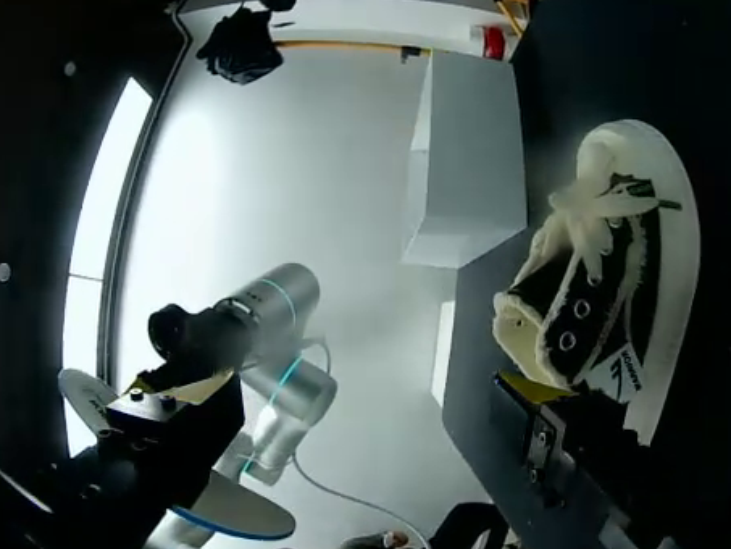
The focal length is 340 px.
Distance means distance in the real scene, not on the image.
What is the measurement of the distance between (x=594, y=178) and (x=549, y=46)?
0.30m

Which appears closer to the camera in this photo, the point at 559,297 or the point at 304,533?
the point at 559,297

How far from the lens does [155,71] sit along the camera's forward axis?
5.677ft

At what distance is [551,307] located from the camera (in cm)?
16.3

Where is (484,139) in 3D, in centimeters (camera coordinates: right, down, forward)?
(16.7, -18.7, 42.8)

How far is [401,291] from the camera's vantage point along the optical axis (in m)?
1.68

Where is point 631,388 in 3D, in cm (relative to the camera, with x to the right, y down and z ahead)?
(15.1, 6.7, 14.2)

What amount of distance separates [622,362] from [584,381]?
0.083 ft

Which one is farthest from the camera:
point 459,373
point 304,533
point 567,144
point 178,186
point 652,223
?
point 178,186

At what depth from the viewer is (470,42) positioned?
1.89 m

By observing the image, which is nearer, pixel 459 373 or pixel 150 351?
pixel 459 373

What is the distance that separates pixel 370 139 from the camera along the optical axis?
1.77m

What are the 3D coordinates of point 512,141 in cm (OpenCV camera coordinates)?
(21.0, -18.9, 42.8)

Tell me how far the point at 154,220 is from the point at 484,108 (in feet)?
6.47

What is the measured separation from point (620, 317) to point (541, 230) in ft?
0.27

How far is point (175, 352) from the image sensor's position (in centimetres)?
31.4

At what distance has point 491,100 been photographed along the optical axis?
437mm

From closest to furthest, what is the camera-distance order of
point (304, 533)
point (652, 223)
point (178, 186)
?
point (652, 223) → point (304, 533) → point (178, 186)

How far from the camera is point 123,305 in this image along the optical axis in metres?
1.70

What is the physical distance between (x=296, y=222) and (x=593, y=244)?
166.7 cm

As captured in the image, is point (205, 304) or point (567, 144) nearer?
point (567, 144)

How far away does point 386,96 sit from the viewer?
1809mm

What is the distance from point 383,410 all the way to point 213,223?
1344mm
